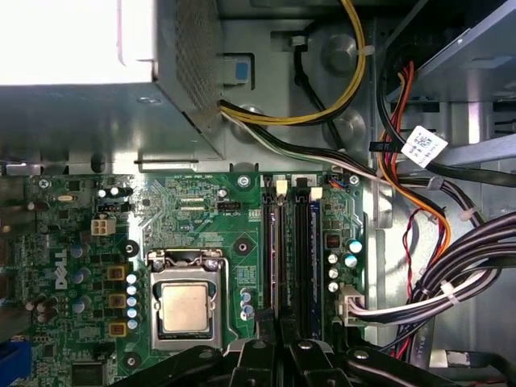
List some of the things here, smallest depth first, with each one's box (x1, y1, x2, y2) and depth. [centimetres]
1. black cable bundle: [360, 213, 516, 351]; 14.4 cm
2. orange wire: [391, 61, 414, 177]; 17.0 cm
3. black cable bundle: [398, 177, 485, 227]; 17.9 cm
4. black cable bundle: [248, 123, 376, 175]; 20.0 cm
5. green motherboard: [0, 173, 364, 387]; 20.4 cm
6. blue plastic part: [235, 62, 249, 81]; 22.1 cm

